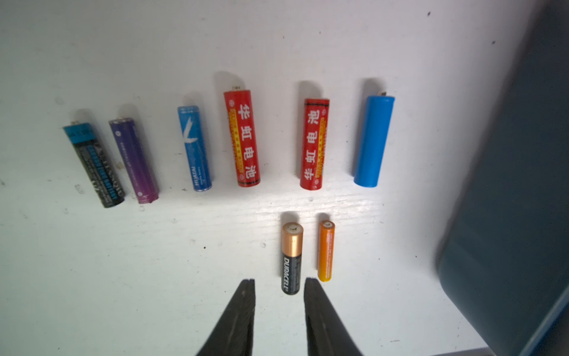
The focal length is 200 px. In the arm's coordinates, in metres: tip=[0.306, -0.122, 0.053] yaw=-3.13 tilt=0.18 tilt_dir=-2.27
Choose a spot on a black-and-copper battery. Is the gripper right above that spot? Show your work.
Black-and-copper battery: pixel (291, 259)
Going straight down, the gripper lands at: (274, 231)
Gap right in the picture ≈ 0.010 m
Gap up in the picture ≈ -0.012 m
Picture right, in the arm's axes = (cos(yaw), sin(yaw)) = (cos(-3.13), sin(-3.13)) = (-1.000, -0.012)
Picture up, in the arm's axes = (-sin(yaw), cos(yaw)) = (0.012, -1.000)
Move = gap right × picture right + gap up × picture up = 0.010 × (-1.000, -0.012) + (-0.012) × (0.012, -1.000) = (-0.010, 0.012) m
Target = tip + move = (0.306, -0.122) + (-0.010, 0.012) = (0.296, -0.110) m
Distance to move = √((-0.010)² + 0.012²) = 0.016 m
Lined up (within 0.02 m)? 0.016 < 0.02, so yes
